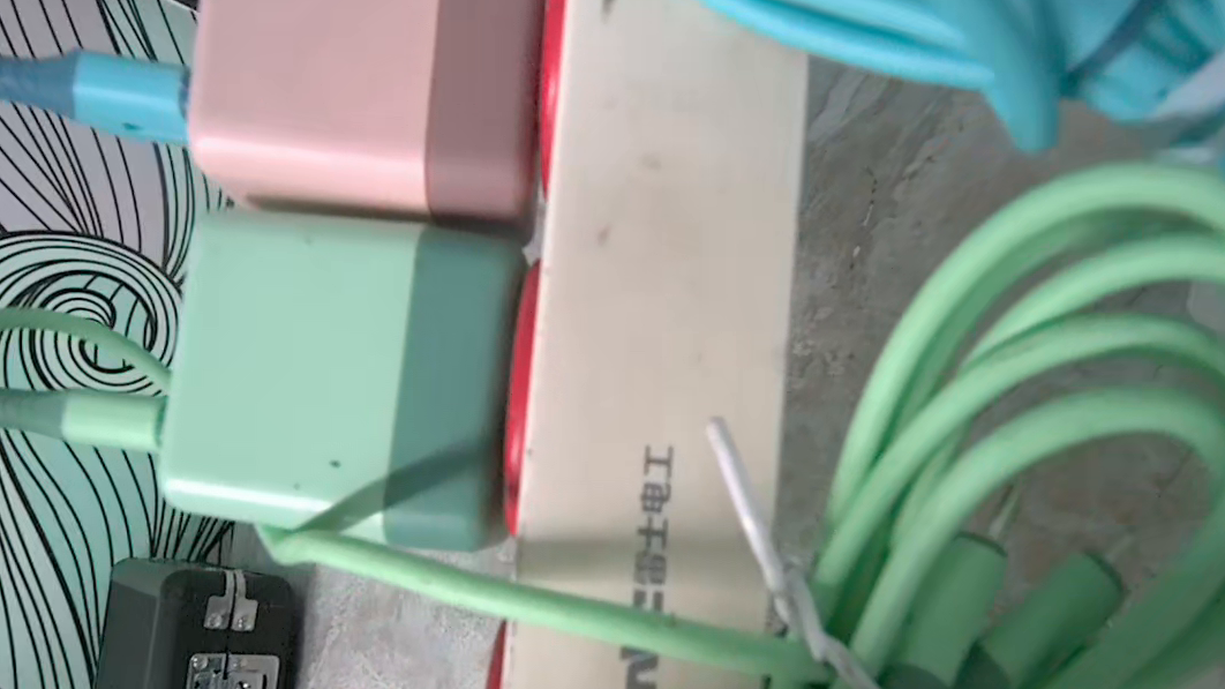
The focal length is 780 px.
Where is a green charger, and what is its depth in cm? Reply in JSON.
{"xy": [330, 409], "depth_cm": 9.6}
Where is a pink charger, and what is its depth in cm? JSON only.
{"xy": [369, 15], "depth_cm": 9.0}
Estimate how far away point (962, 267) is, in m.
0.072
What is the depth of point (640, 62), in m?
0.085
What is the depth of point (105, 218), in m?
0.548
